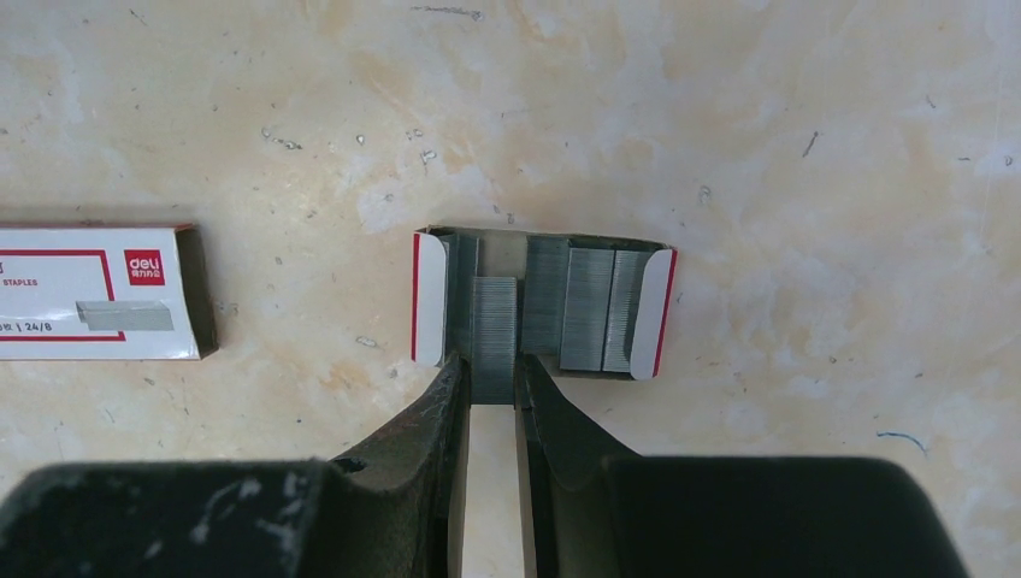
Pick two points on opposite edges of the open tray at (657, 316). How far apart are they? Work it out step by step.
Real span ~ 6.9 cm
Opposite edges: (413, 306), (663, 322)
Span in pixels = sqrt((663 - 413)**2 + (322 - 306)**2) = 251 px
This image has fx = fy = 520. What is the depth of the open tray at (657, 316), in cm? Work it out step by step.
Depth = focal length * real span / span in pixels = 520 * 6.9 / 251 = 14.3 cm
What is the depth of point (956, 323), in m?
0.16
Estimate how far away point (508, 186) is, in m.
0.15
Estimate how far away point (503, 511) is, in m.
0.18
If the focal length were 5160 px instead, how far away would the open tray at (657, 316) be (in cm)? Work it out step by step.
Depth = focal length * real span / span in pixels = 5160 * 6.9 / 251 = 141.8 cm
